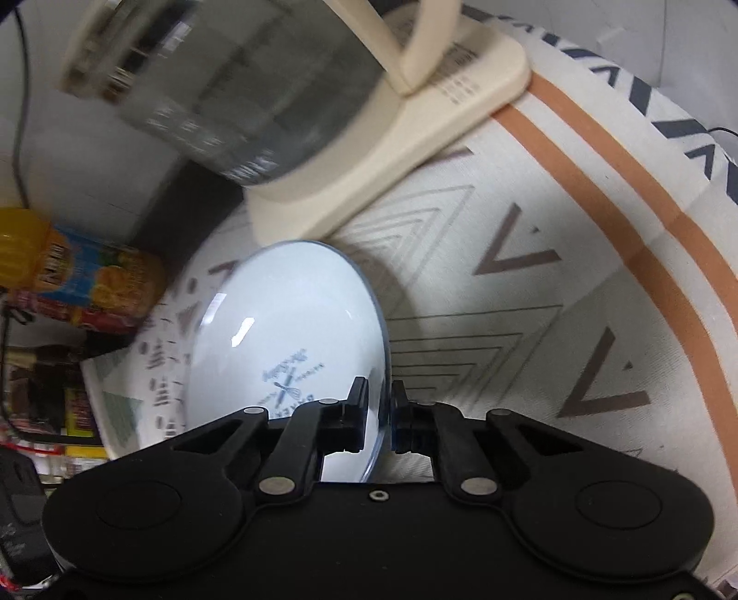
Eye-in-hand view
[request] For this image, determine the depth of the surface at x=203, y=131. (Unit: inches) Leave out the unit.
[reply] 5.3
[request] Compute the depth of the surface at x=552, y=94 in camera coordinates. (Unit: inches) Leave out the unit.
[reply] 6.3
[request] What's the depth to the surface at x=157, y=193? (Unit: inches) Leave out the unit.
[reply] 12.2
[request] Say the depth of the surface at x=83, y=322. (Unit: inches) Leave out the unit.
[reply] 11.9
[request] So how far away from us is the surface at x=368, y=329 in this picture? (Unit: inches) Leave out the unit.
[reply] 6.6
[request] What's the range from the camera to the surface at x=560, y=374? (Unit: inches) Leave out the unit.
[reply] 5.4
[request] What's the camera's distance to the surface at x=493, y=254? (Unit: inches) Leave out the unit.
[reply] 6.4
